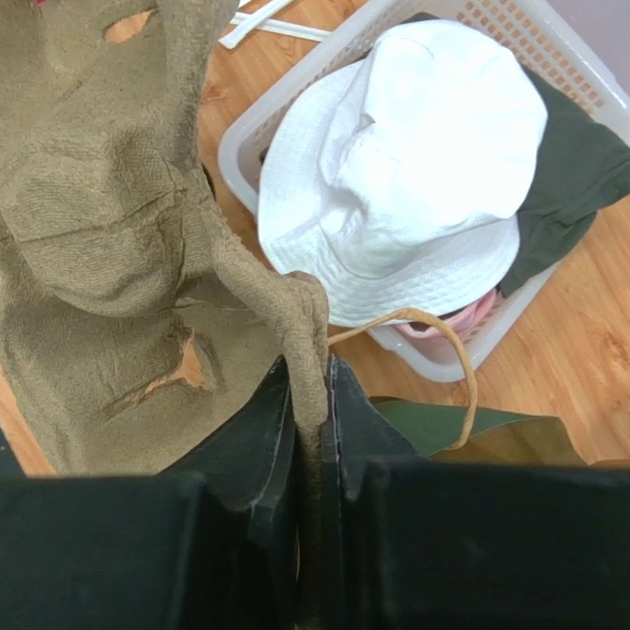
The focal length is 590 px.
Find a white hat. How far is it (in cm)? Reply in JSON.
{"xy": [400, 160], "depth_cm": 35.9}
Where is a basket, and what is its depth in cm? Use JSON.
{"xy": [496, 4], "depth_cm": 56.0}
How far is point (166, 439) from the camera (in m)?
0.159
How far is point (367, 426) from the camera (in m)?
0.096
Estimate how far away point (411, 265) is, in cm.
40.2
